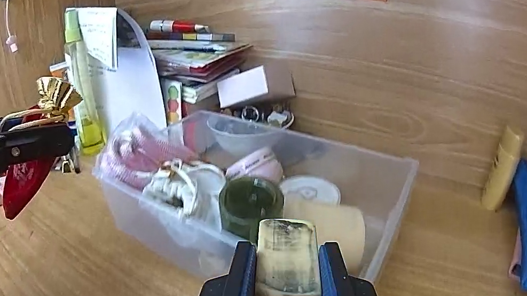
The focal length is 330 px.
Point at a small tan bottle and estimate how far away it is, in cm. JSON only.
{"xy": [501, 167], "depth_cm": 30.7}
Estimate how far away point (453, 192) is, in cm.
37.1
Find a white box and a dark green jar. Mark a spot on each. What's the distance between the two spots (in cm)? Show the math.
White box: at (252, 87), depth ≈ 37.7 cm
Dark green jar: at (250, 205), depth ≈ 20.1 cm
Difference in the image plane ≈ 12.0 cm
Depth difference = 37.7 - 20.1 = 17.6 cm
Straight-line distance = √(difference in the image plane² + depth difference²) = √(12.0² + 17.6²) = 21.3 cm
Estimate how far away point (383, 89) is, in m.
0.382
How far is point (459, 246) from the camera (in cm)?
29.3
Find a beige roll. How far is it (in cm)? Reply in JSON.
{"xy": [337, 227], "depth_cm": 23.8}
